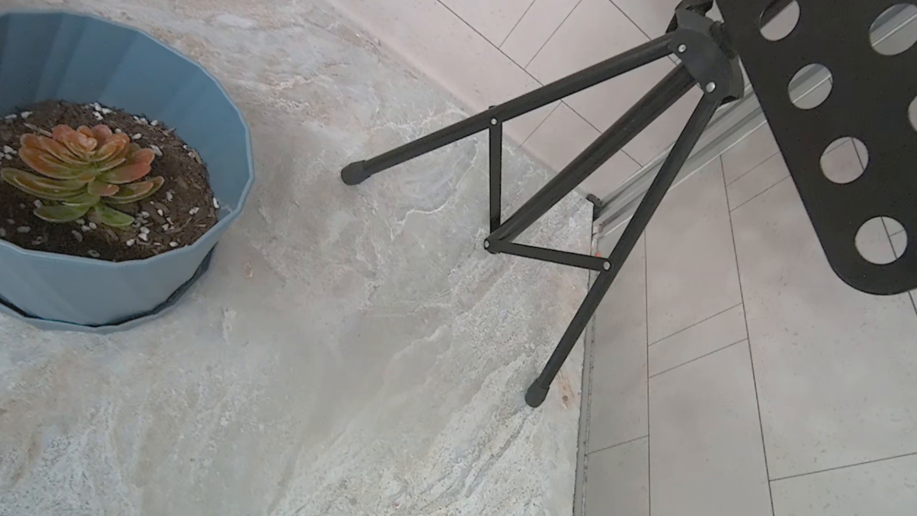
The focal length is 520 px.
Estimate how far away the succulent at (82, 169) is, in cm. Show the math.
True span ≈ 4.8 cm
Edge pixels: (78, 218), (86, 126)
Apparent span = √((86 − 78)² + (218 − 126)²) = 92 px
Distance from the camera = focal length × true span ÷ apparent span = 520 × 4.8 ÷ 92 = 27.1 cm
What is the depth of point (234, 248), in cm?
40.6
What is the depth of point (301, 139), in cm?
48.5
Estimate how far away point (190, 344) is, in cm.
36.0
